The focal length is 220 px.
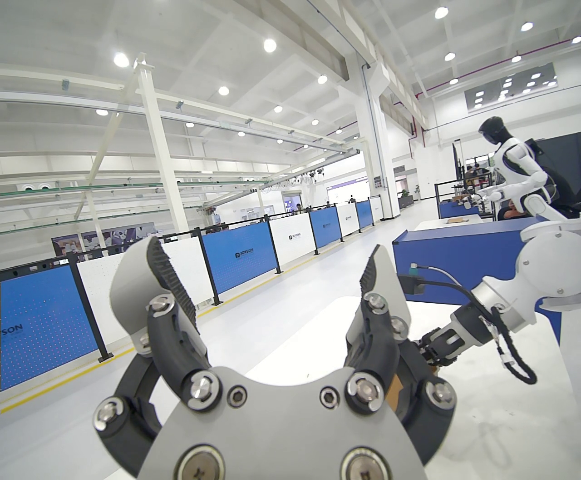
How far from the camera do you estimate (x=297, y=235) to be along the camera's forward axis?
178.87 inches

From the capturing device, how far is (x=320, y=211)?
5.17 meters

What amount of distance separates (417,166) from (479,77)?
3893 mm

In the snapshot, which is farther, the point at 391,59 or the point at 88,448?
the point at 391,59

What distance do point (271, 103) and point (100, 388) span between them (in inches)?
310.43

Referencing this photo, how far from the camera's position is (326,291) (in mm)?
2691

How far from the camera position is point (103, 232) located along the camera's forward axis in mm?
6957

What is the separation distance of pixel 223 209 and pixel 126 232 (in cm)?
348.0

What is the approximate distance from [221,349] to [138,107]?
12.681 feet

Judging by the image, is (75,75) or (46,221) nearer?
(75,75)

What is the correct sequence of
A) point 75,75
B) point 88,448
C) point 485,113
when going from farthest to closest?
point 485,113 > point 75,75 > point 88,448

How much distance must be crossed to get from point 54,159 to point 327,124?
347.24 inches

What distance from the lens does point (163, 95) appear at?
11.750ft

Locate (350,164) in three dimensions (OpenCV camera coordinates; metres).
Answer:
(2.432, -2.913, 7.778)

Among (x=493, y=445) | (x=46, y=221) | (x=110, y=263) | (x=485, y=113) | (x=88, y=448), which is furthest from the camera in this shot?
(x=485, y=113)

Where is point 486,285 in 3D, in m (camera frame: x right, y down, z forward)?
(0.285, 0.055, 0.288)

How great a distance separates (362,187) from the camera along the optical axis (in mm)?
7739

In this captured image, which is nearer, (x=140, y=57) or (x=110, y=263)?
(x=110, y=263)

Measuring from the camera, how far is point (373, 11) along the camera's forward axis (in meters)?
5.36

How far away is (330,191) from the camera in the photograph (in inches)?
318.23

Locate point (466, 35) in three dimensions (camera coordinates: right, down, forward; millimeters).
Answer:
(5831, -6667, 6044)

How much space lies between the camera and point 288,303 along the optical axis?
2.57m

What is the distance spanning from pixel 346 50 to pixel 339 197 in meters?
4.51
